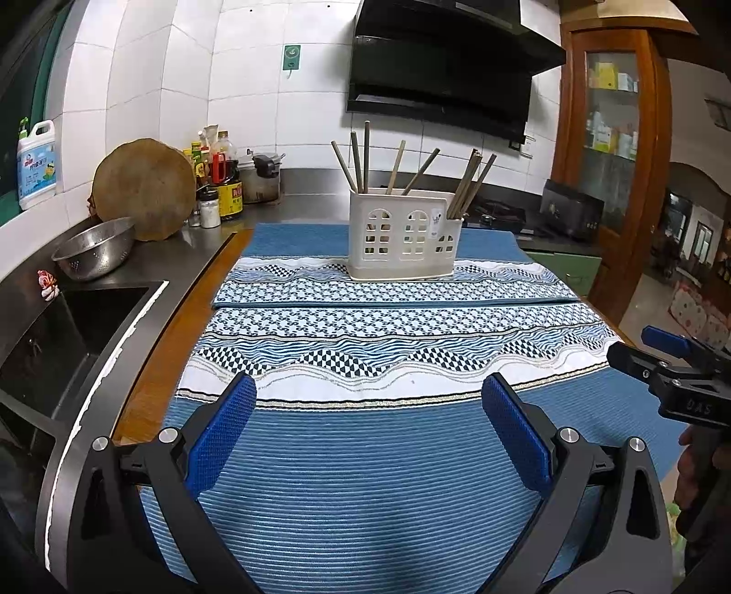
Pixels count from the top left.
Q1. How far away does the spot at pixel 262,391 sit from the point where this was shot? No need to be exact.
A1. 258 millimeters.

Q2. How far away does the spot at pixel 482,151 sit from the point where this was shot? No need to be exact.
A2. 1210 millimeters.

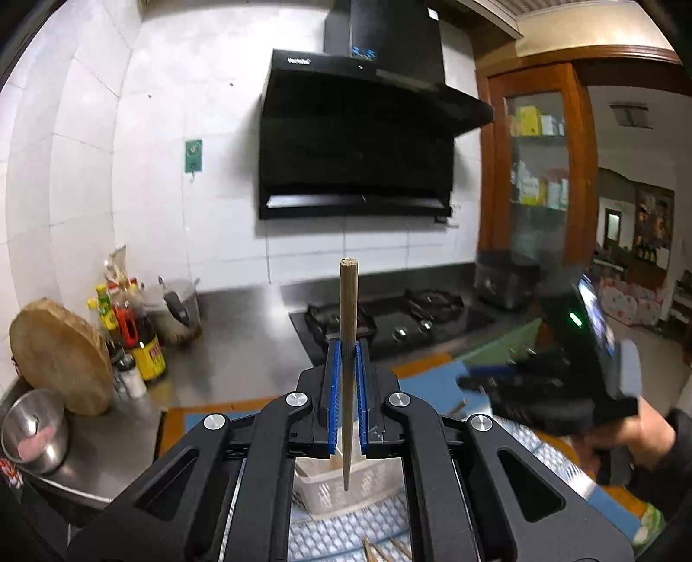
Q3. How far away does the spot at pixel 265,293 sit from the point where this was shot? No need to be exact.
A3. 1043 millimeters.

Q4. How far away does the spot at pixel 388,203 sit from the point where this was shot? No need to be exact.
A4. 1101 millimeters.

